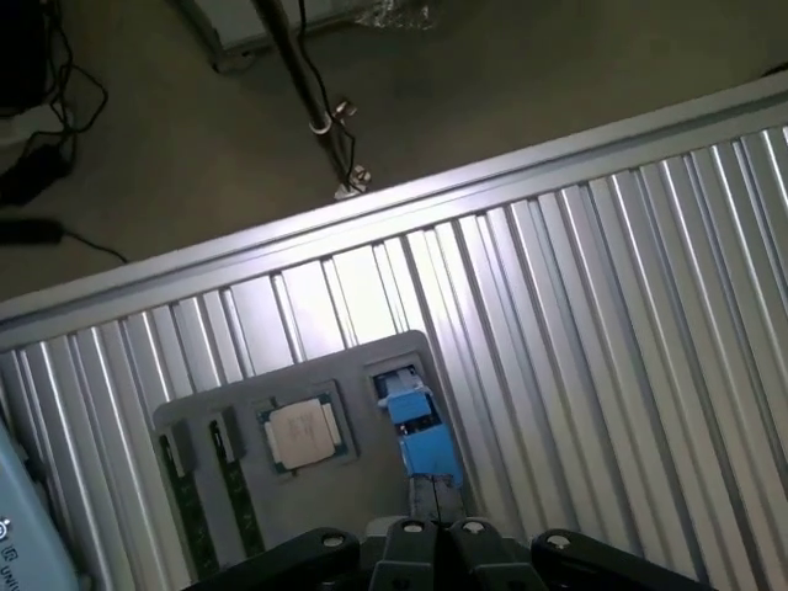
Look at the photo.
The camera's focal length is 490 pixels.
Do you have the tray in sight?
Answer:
Yep.
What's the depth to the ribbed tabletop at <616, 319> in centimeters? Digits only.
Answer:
35.4
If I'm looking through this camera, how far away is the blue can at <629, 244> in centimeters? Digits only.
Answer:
No blue can in this image.
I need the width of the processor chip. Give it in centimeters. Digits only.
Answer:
4.9
